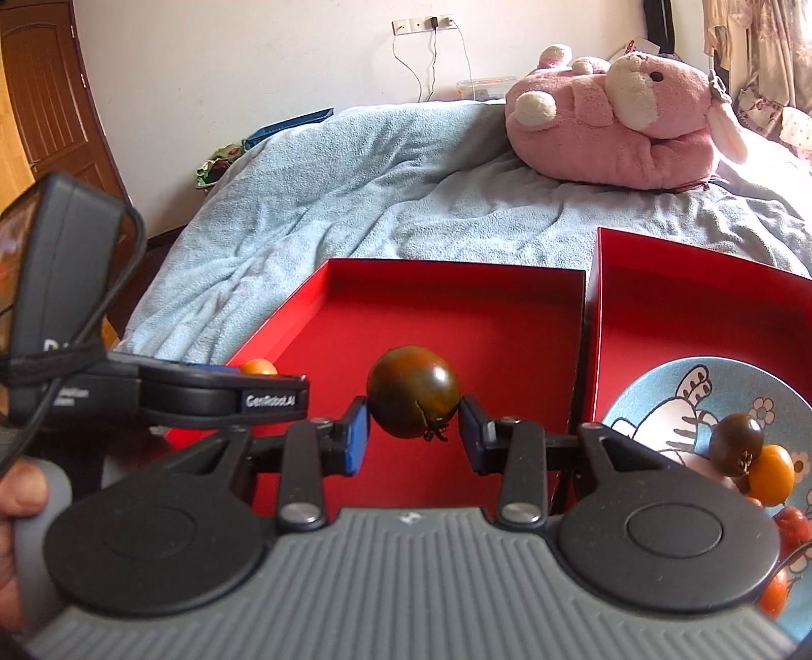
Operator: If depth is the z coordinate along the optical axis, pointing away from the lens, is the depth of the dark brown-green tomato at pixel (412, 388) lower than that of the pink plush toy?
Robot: Yes.
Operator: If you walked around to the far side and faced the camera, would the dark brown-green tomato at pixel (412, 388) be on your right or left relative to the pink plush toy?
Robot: Right.
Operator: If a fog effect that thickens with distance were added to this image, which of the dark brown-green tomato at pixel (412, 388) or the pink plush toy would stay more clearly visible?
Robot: The dark brown-green tomato.
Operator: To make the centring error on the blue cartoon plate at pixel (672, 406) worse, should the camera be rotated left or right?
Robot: Left.
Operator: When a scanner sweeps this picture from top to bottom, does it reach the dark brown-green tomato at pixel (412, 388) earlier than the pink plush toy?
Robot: No.
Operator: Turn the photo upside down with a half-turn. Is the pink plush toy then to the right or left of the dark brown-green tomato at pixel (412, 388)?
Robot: Left.
